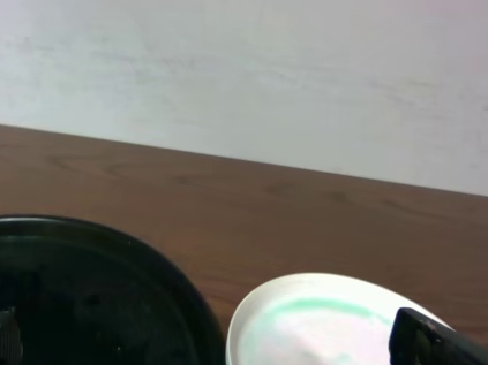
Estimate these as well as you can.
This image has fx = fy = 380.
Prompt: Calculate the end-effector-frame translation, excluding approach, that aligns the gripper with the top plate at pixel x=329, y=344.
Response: right 10.3cm, down 15.2cm

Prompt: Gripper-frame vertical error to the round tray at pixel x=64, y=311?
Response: down 13.8cm

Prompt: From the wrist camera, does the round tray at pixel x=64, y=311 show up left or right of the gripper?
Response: left

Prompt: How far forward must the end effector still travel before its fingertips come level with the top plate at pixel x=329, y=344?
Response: 15.2cm

